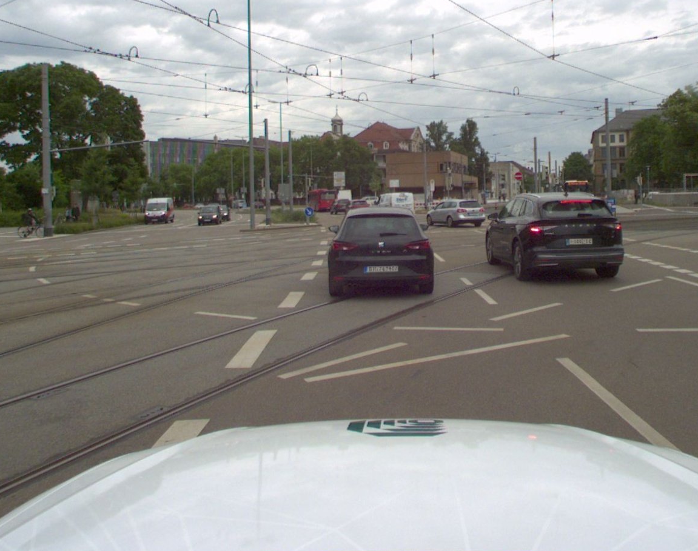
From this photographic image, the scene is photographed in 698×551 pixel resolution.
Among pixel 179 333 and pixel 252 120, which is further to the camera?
pixel 252 120

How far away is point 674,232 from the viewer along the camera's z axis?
2175 cm

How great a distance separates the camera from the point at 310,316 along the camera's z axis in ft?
26.6

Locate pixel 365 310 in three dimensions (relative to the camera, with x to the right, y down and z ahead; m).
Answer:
(0.27, 0.45, 8.38)

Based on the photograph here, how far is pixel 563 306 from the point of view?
7931 mm

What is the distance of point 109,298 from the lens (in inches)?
398

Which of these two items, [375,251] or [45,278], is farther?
[45,278]

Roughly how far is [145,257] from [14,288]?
584cm

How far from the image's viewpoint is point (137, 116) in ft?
249

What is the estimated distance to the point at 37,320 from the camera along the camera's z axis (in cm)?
851

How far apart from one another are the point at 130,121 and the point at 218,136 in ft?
132

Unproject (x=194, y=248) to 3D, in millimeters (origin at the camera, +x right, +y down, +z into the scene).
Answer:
(-5240, -995, 20740)

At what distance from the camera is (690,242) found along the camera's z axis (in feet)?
56.2

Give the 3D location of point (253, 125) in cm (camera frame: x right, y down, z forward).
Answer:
(-535, -845, 3308)

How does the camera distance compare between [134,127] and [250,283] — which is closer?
[250,283]

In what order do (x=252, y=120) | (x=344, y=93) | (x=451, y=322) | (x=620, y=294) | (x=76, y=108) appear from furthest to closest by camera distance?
(x=76, y=108)
(x=252, y=120)
(x=344, y=93)
(x=620, y=294)
(x=451, y=322)

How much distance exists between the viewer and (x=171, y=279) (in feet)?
41.0

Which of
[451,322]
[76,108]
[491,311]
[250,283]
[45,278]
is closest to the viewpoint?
[451,322]

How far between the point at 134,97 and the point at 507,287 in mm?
76457

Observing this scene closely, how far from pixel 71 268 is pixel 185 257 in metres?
3.12

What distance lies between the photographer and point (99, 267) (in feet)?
50.3

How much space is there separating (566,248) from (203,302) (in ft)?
19.5

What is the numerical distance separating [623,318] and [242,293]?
5.96 m
